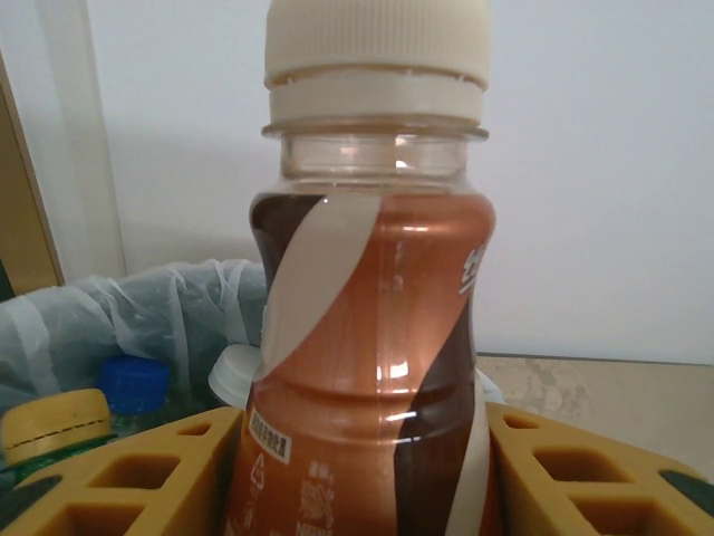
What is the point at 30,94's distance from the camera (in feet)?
1.09

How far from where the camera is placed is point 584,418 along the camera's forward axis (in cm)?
53.6

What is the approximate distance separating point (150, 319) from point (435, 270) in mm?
178

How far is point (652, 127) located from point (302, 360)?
454 millimetres

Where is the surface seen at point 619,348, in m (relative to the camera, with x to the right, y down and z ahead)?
(0.385, 0.121, 0.621)

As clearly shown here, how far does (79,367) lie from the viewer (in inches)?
7.44

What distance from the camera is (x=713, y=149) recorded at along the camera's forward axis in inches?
16.26

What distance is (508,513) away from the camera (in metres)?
0.07

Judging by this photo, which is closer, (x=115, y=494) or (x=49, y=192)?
(x=115, y=494)

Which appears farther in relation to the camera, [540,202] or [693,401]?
[693,401]

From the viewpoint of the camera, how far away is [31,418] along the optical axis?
0.13 m

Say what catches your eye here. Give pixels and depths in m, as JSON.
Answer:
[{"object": "yellow cap", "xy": [56, 419], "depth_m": 0.136}, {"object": "brown-orange plastic bottle", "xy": [374, 336], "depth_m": 0.061}, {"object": "pale bag liner", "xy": [146, 303], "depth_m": 0.199}, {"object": "blue cap", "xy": [135, 385], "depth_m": 0.196}]

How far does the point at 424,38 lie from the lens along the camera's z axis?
0.188ft

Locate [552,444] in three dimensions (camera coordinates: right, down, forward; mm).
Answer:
(33, 29, 70)

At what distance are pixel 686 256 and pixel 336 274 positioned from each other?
0.60 metres

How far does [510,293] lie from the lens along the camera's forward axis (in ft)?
1.72

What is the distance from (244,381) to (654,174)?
43.8cm

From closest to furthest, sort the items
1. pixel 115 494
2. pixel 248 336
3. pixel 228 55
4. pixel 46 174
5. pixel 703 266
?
1. pixel 115 494
2. pixel 248 336
3. pixel 228 55
4. pixel 46 174
5. pixel 703 266
